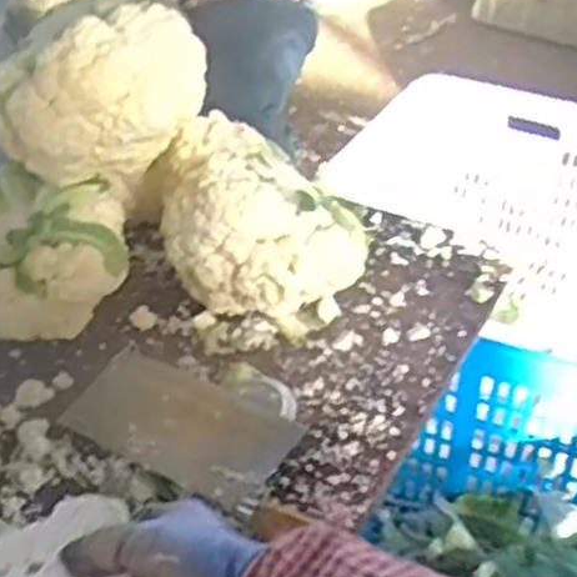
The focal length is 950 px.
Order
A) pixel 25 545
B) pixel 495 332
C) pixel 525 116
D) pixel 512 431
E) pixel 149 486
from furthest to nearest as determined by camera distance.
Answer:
pixel 495 332 > pixel 525 116 > pixel 512 431 > pixel 149 486 > pixel 25 545

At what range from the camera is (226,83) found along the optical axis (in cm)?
118.8

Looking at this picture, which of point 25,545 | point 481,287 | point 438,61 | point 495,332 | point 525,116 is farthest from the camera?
point 438,61

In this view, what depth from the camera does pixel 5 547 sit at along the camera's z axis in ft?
1.71

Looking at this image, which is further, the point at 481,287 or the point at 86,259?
the point at 481,287

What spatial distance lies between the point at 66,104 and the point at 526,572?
644mm

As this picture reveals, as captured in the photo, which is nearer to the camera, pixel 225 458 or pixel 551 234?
pixel 225 458

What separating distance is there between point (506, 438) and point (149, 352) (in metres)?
0.42

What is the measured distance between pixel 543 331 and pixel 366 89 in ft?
1.98

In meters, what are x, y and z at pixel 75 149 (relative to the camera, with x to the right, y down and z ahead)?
(-0.168, -0.110, 0.745)

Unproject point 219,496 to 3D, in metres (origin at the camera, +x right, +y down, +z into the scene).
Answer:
(-0.051, 0.154, 0.694)

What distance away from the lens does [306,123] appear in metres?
1.72

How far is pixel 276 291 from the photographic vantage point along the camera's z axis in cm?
79.9

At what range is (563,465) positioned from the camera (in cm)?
100.4

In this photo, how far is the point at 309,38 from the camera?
4.224 feet

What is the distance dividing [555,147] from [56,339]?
802 mm

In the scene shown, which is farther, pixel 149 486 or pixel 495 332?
pixel 495 332

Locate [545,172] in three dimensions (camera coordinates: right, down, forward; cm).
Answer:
(35.9, -16.1, 137.2)

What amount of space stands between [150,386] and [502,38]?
1.31 metres

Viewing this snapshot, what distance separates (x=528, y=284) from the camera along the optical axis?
1.44 metres

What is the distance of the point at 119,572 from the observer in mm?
477

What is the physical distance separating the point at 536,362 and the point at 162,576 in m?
0.57

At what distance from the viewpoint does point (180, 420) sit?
0.75 m
